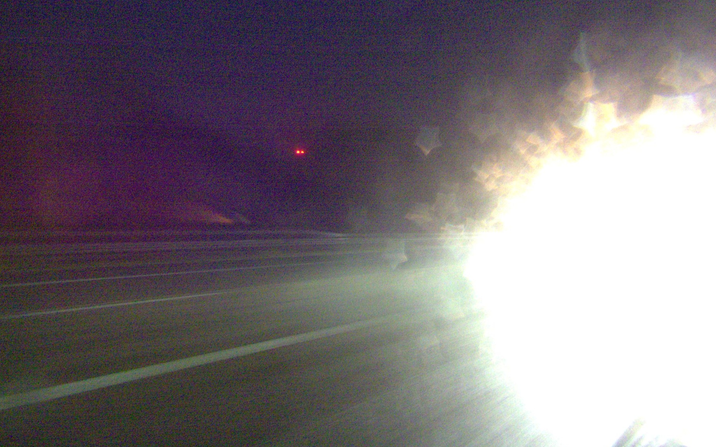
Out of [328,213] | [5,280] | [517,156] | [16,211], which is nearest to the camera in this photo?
[5,280]

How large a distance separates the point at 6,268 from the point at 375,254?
13.3m

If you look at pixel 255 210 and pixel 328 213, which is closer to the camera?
pixel 255 210

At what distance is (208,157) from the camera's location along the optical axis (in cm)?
2094

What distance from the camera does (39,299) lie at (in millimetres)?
7003

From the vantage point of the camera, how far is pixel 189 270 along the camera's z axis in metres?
11.2

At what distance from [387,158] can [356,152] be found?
4.68 meters

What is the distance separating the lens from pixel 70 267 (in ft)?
38.6

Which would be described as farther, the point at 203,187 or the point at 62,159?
the point at 203,187

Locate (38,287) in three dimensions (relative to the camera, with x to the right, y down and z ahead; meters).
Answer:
(-7.10, 1.37, 8.25)

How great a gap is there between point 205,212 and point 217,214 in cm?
102

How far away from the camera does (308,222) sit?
2390 centimetres

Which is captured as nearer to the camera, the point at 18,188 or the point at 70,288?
the point at 70,288

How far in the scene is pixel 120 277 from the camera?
9.73 metres

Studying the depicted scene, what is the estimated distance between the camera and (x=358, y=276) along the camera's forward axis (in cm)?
1052

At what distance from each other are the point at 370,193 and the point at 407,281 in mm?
23881

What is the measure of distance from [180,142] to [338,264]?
11.7m

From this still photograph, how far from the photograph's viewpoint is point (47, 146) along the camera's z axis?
1769 centimetres

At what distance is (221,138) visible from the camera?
23.2m

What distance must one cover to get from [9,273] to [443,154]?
2956cm

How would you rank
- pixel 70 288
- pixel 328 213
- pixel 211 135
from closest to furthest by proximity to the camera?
pixel 70 288, pixel 211 135, pixel 328 213

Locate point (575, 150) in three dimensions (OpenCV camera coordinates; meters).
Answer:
(33.29, -10.76, 57.72)

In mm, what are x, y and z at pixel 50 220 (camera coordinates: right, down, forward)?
(-13701, -133, 16526)
